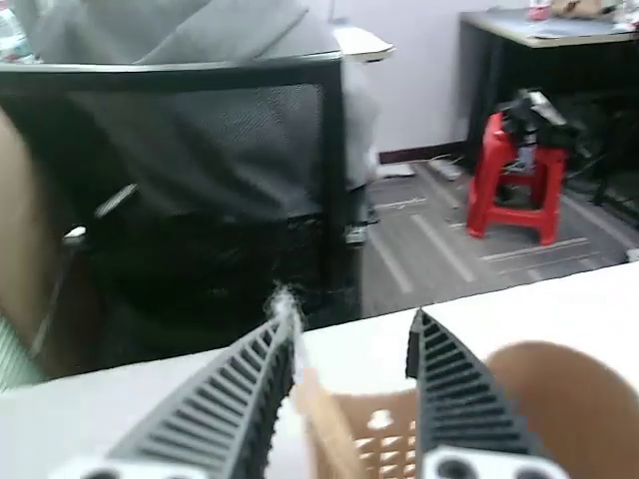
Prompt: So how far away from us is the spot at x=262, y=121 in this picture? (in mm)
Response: About 604 mm from the camera.

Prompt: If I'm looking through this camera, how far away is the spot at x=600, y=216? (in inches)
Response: Depth: 74.9 in.

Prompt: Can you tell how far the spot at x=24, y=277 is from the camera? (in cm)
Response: The camera is 92.6 cm from the spot at x=24, y=277.

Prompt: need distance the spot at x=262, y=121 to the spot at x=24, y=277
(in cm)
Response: roughly 66.3 cm

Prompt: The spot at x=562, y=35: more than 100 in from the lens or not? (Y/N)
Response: N.

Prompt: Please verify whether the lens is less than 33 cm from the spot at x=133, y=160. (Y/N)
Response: N.

